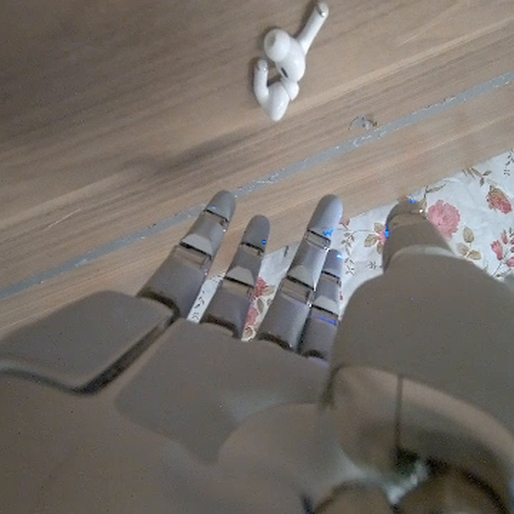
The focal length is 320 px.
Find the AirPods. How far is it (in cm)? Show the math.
Pixel: (284, 70)
Opposite edges: (263, 48), (305, 64)
Span in pixels = sqrt((305 - 263)**2 + (64 - 48)**2) = 45 px
Real span ~ 2.3 cm
Depth = focal length * real span / span in pixels = 320 * 2.3 / 45 = 16.4 cm
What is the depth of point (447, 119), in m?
0.318
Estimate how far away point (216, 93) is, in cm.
16.7
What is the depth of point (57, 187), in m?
0.183
